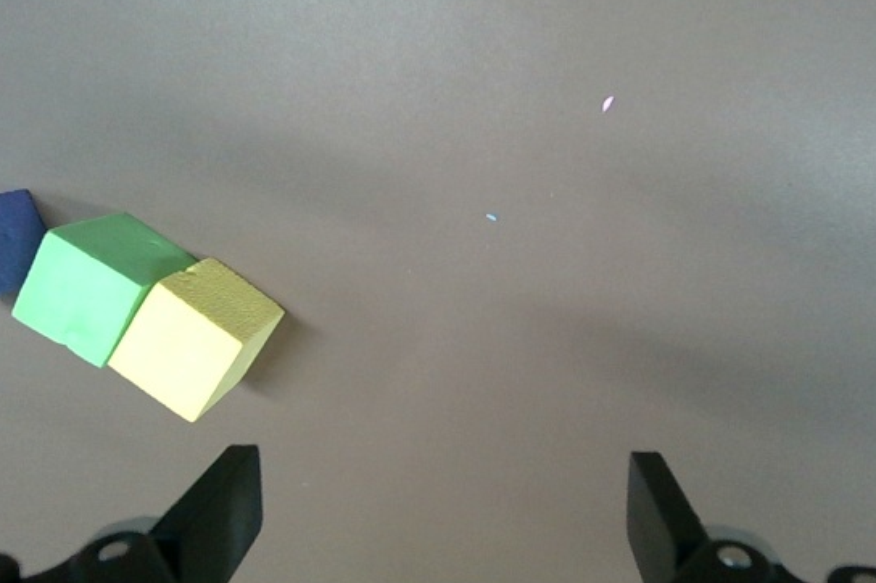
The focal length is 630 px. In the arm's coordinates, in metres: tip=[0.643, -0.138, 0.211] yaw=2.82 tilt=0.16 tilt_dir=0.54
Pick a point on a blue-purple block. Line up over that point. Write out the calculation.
Blue-purple block: at (5, 231)
Going straight down, the gripper lands at: (505, 275)
Gap right in the picture ≈ -0.303 m
Gap up in the picture ≈ 0.031 m
Picture right, in the arm's axes = (cos(yaw), sin(yaw)) = (cos(2.82), sin(2.82)) = (-0.949, 0.316)
Picture up, in the arm's axes = (-sin(yaw), cos(yaw)) = (-0.316, -0.949)
Move = gap right × picture right + gap up × picture up = -0.303 × (-0.949, 0.316) + 0.031 × (-0.316, -0.949) = (0.278, -0.125) m
Target = tip + move = (0.643, -0.138) + (0.278, -0.125) = (0.921, -0.263) m
Distance to move = √(0.278² + (-0.125)²) = 0.305 m
Lined up before moving (within 0.02 m)? 0.305 ≥ 0.02, so no
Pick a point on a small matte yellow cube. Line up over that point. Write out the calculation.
Small matte yellow cube: at (202, 324)
Going straight down, the gripper lands at: (505, 275)
Gap right in the picture ≈ -0.163 m
Gap up in the picture ≈ -0.015 m
Picture right, in the arm's axes = (cos(yaw), sin(yaw)) = (cos(2.82), sin(2.82)) = (-0.949, 0.316)
Picture up, in the arm's axes = (-sin(yaw), cos(yaw)) = (-0.316, -0.949)
Move = gap right × picture right + gap up × picture up = -0.163 × (-0.949, 0.316) + (-0.015) × (-0.316, -0.949) = (0.159, -0.037) m
Target = tip + move = (0.643, -0.138) + (0.159, -0.037) = (0.802, -0.175) m
Distance to move = √(0.159² + (-0.037)²) = 0.163 m
Lined up before moving (within 0.02 m)? 0.163 ≥ 0.02, so no
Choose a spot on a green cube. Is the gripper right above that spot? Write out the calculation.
Green cube: at (95, 271)
Going straight down, the gripper lands at: (505, 275)
Gap right in the picture ≈ -0.222 m
Gap up in the picture ≈ 0.014 m
Picture right, in the arm's axes = (cos(yaw), sin(yaw)) = (cos(2.82), sin(2.82)) = (-0.949, 0.316)
Picture up, in the arm's axes = (-sin(yaw), cos(yaw)) = (-0.316, -0.949)
Move = gap right × picture right + gap up × picture up = -0.222 × (-0.949, 0.316) + 0.014 × (-0.316, -0.949) = (0.206, -0.083) m
Target = tip + move = (0.643, -0.138) + (0.206, -0.083) = (0.849, -0.221) m
Distance to move = √(0.206² + (-0.083)²) = 0.222 m
Lined up (within 0.02 m)? 0.222 ≥ 0.02, so no
